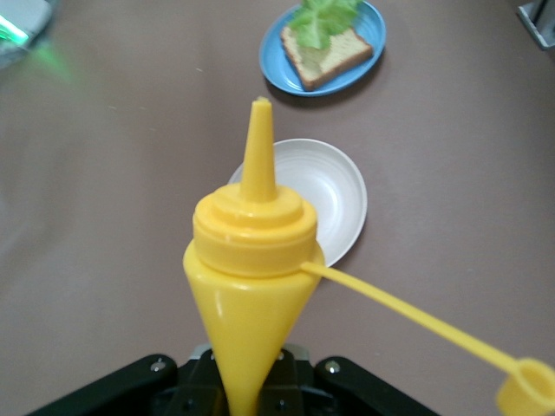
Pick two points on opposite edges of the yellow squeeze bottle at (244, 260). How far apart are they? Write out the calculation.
Real span ≈ 3.7 cm
Opposite edges: (188, 278), (315, 238)
Span in the image = √((315 − 188)² + (278 − 238)²) = 133 px
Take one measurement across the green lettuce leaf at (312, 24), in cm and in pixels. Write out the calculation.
Real span ≈ 9.8 cm
Opposite edges: (288, 24), (351, 24)
Span in the image = 351 − 288 = 63 px
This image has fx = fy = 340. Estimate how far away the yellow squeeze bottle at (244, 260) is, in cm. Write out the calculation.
Depth = focal length × real span ÷ span in the image = 340 × 3.7 ÷ 133 = 9.5 cm
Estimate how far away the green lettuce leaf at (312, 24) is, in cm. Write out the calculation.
Depth = focal length × real span ÷ span in the image = 340 × 9.8 ÷ 63 = 52.9 cm
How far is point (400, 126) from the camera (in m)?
0.46
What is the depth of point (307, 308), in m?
0.42
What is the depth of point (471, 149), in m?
0.42
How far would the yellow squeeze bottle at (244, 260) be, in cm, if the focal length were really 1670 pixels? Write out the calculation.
Depth = focal length × real span ÷ span in the image = 1670 × 3.7 ÷ 133 = 46.5 cm
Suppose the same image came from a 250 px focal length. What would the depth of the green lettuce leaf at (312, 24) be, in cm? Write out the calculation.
Depth = focal length × real span ÷ span in the image = 250 × 9.8 ÷ 63 = 38.9 cm
